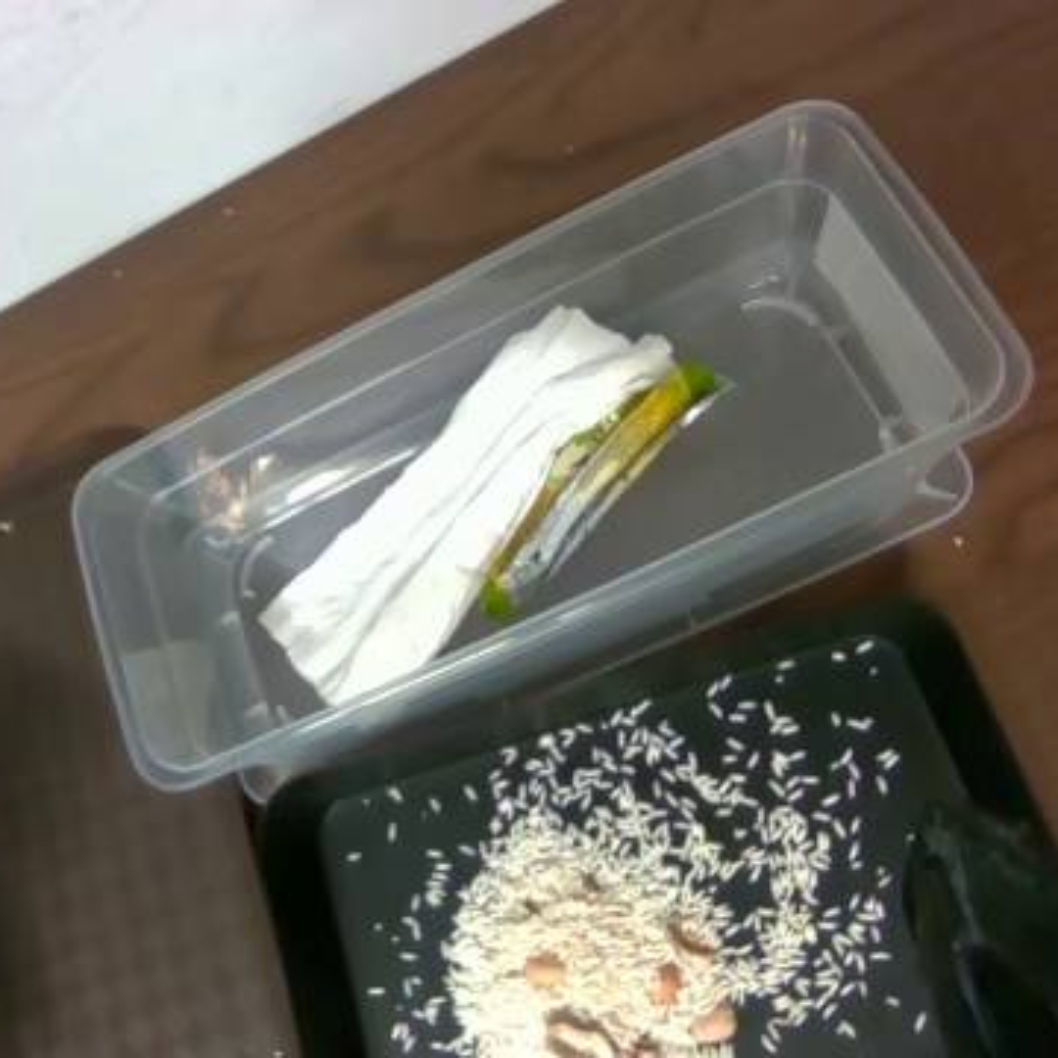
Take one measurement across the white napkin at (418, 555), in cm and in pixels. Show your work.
Physical size ~ 19.6 cm
Edge pixels: (309, 676), (619, 335)
Size in the image = sqrt((619 - 309)**2 + (676 - 335)**2) = 461 px
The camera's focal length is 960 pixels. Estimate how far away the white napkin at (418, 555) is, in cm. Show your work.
Depth = focal length * physical size / size in the image = 960 * 19.6 / 461 = 40.8 cm
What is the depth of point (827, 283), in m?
0.384
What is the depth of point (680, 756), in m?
0.374
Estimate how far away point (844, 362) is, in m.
0.390
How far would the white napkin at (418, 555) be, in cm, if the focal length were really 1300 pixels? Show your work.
Depth = focal length * physical size / size in the image = 1300 * 19.6 / 461 = 55.3 cm
